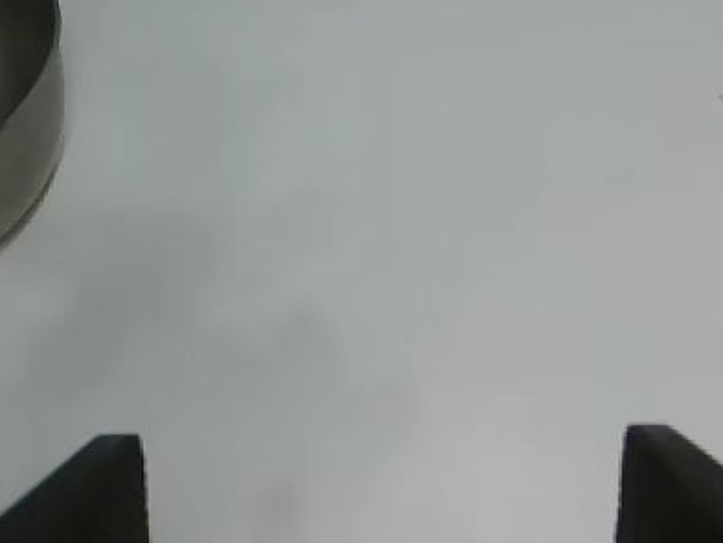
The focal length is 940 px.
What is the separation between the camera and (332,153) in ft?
1.35

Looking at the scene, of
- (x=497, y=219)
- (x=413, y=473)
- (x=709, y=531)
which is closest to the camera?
(x=709, y=531)

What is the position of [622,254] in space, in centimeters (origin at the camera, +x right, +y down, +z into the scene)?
(10.2, -0.7, 37.0)

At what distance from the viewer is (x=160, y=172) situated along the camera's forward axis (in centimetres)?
40.5

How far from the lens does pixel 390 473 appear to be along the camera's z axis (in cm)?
30.8

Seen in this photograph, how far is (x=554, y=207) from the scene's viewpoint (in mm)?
388

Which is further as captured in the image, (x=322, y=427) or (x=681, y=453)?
(x=322, y=427)

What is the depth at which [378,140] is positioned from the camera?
0.42 m

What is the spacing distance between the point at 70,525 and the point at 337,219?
29.4cm

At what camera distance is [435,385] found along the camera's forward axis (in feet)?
1.08

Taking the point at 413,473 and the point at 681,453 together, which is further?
the point at 413,473

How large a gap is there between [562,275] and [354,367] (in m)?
0.09

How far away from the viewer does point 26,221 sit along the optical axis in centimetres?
38.7

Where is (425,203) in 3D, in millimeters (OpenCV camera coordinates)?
(27, -28, 390)

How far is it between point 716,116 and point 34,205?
0.983 feet

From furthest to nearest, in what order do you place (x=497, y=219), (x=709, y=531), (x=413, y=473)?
(x=497, y=219) → (x=413, y=473) → (x=709, y=531)

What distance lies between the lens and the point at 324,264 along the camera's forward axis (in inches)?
14.52

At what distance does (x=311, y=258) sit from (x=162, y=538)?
0.12m

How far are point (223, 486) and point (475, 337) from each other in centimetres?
10.4

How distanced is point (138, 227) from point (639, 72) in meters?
0.24

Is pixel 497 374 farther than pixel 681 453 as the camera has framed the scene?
Yes

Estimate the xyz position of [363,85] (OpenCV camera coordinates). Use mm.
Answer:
(1, -88, 443)

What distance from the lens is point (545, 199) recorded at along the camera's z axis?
0.39 m
